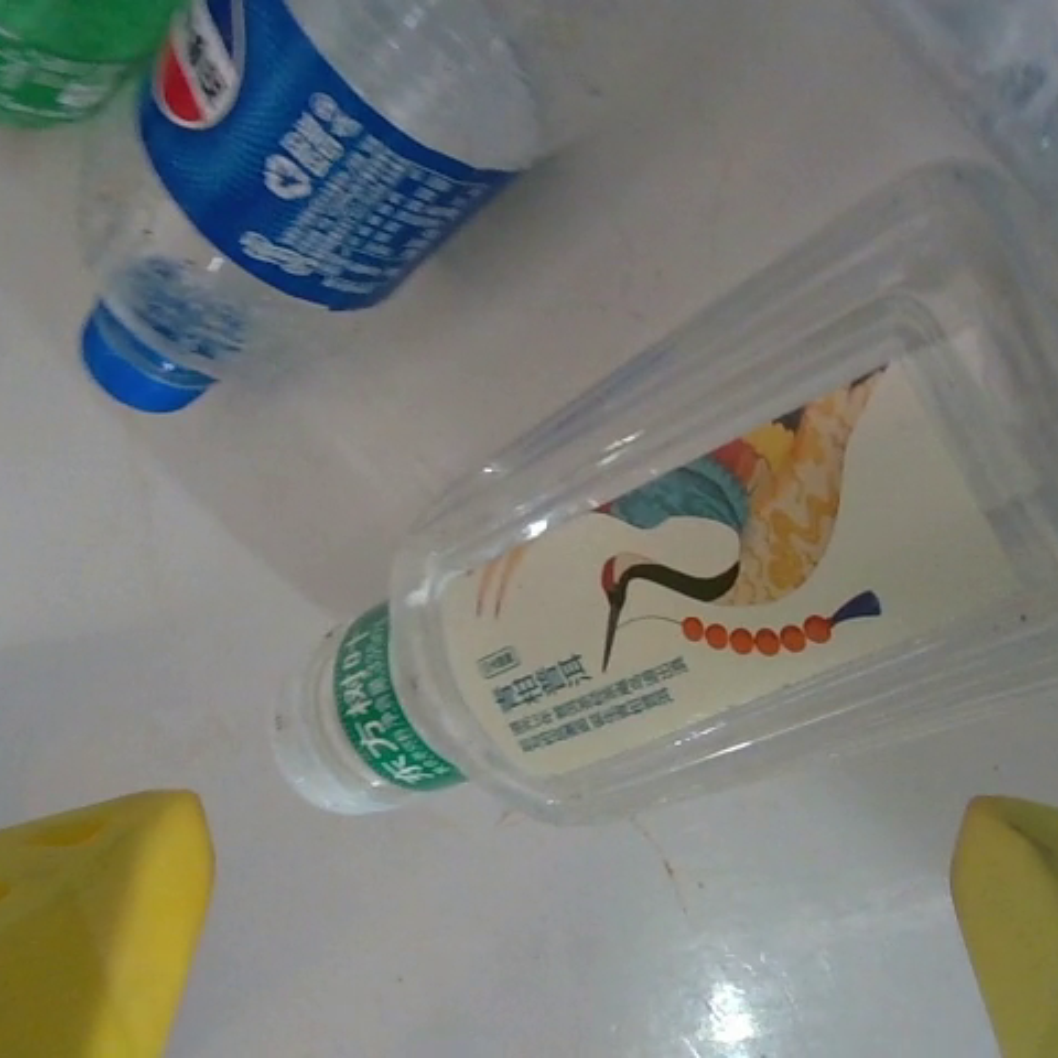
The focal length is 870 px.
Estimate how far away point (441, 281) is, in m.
0.187
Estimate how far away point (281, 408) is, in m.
0.223
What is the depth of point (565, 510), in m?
0.111
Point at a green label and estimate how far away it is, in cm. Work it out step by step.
Location: (378, 726)
Opposite edges: (347, 630), (420, 791)
Apparent span = √((420 - 347)² + (791 - 630)²) = 177 px
Physical span ≈ 3.3 cm
Depth = focal length × physical span / apparent span = 870 × 3.3 / 177 = 16.2 cm
